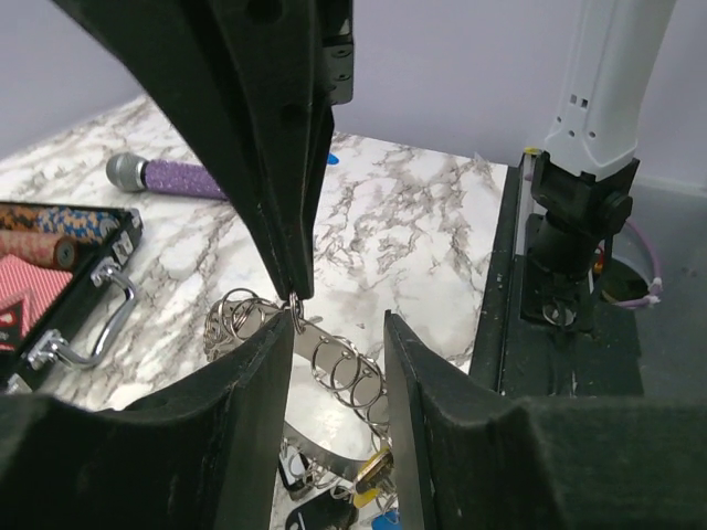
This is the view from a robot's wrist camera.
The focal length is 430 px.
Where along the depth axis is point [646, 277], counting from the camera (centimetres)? Measured from the camera, point [646, 277] is 50 centimetres away.
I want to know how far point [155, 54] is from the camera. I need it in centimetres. In camera coordinates, point [155, 54] has a depth of 10 centimetres.
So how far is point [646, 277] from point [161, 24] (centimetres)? As the crow flies, point [646, 277] to point [161, 24] is 56 centimetres.
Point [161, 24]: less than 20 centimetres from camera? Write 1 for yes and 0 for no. 1
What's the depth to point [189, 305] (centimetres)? In this image, the depth of point [189, 305] is roughly 43 centimetres.
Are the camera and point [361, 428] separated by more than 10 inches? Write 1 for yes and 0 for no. 1
